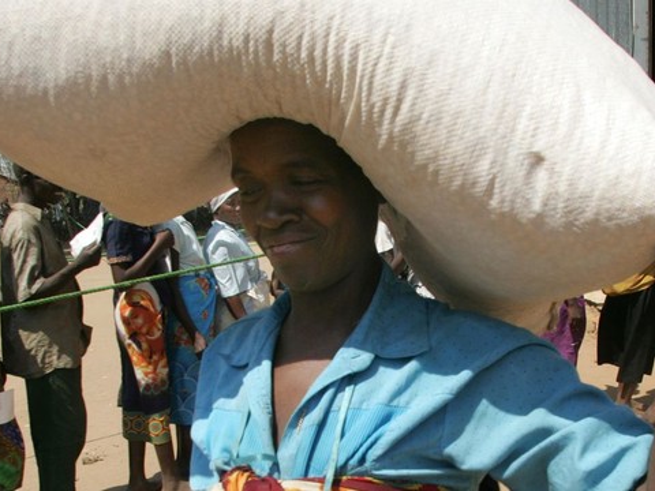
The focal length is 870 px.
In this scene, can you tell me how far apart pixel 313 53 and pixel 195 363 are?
11.7 feet

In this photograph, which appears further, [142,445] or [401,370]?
[142,445]

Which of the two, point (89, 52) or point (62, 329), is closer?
point (89, 52)

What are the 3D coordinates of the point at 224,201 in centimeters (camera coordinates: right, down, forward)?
(-57, -25, 491)

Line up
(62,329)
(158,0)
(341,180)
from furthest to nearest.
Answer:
1. (62,329)
2. (341,180)
3. (158,0)

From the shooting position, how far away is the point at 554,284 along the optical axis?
120cm

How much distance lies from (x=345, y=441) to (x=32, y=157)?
2.10 ft

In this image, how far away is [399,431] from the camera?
1.18m

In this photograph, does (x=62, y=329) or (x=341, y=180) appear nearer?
(x=341, y=180)

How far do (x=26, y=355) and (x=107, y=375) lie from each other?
131 inches

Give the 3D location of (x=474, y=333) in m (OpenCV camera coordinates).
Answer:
(0.21, 0.13, 1.24)

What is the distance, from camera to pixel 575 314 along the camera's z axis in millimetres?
4809

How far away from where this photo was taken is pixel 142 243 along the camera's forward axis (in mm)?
4422

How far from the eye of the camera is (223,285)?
15.9 feet

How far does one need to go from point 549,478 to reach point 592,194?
398mm

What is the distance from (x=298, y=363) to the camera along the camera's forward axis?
1412mm

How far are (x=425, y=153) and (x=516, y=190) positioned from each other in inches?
4.9

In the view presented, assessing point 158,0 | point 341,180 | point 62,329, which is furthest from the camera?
point 62,329

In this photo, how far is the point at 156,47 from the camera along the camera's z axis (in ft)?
3.77

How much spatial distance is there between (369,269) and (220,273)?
349cm

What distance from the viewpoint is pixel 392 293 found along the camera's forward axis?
1.38 m

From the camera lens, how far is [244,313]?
16.0ft

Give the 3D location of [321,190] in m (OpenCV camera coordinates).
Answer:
(-0.01, -0.08, 1.33)
